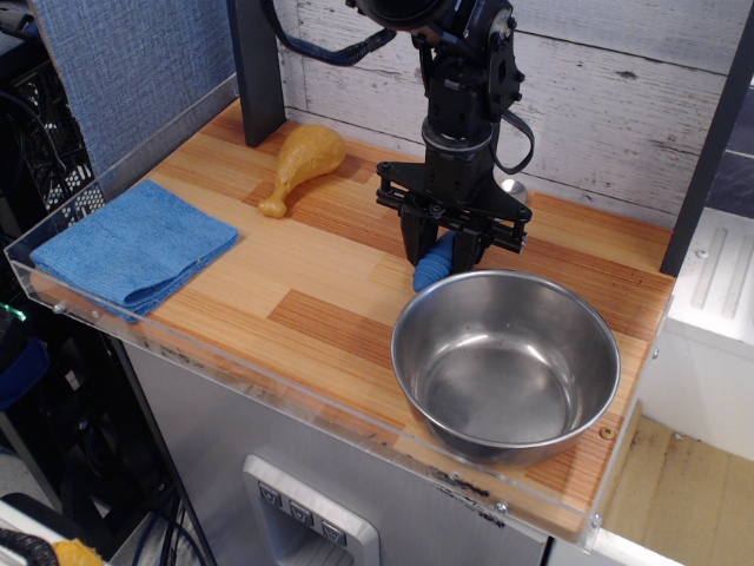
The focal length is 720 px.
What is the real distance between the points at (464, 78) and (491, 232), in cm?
10.1
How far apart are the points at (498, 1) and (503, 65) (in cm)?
3.9
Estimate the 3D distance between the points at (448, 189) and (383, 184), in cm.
5.4
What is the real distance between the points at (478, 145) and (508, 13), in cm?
7.3
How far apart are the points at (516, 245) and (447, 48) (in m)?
0.14
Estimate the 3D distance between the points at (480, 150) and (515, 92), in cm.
3.8
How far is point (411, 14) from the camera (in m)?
0.28
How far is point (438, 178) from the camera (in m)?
0.42
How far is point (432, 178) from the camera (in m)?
0.43
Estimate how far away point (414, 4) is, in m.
0.28
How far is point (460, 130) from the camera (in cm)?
39.3
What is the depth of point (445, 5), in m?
0.29
